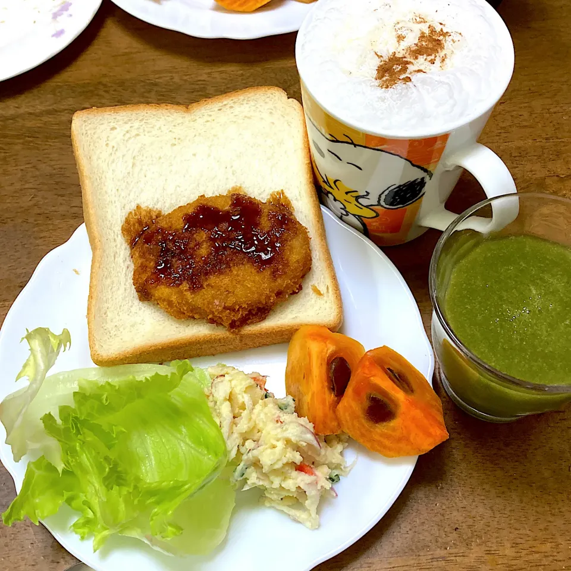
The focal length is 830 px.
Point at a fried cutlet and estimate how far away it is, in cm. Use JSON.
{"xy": [219, 257], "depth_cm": 38.9}
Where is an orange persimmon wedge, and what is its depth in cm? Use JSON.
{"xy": [391, 407], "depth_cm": 36.3}
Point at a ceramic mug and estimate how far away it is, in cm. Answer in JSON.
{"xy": [401, 169], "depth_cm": 36.5}
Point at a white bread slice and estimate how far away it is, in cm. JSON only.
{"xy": [176, 180], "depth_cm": 43.1}
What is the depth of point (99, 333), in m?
0.400
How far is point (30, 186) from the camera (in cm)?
45.1
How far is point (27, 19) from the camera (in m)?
0.491
